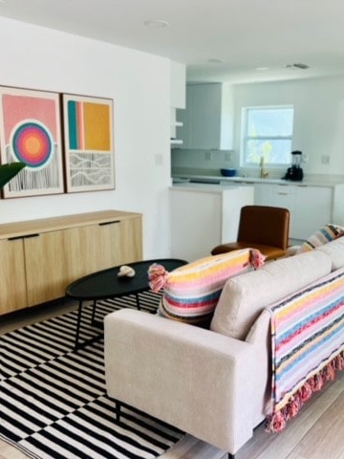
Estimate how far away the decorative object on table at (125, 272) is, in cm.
318.6
